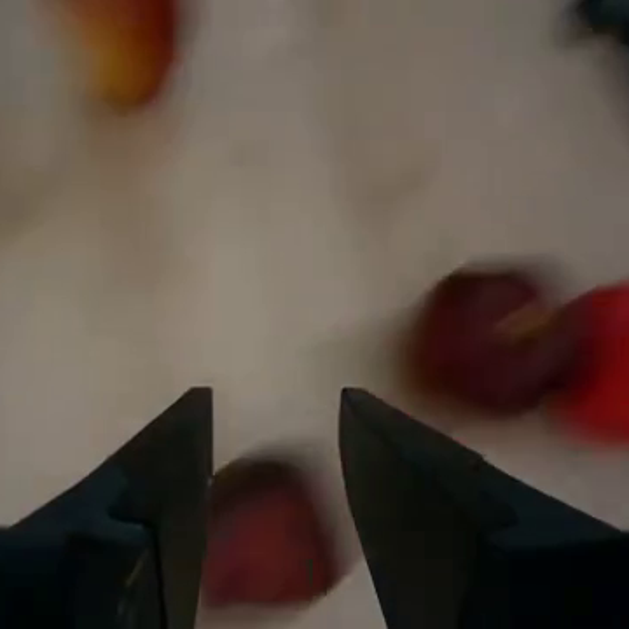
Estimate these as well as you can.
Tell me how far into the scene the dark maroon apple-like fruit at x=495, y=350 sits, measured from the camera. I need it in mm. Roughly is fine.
Around 208 mm.

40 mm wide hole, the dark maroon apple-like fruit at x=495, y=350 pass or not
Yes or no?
No.

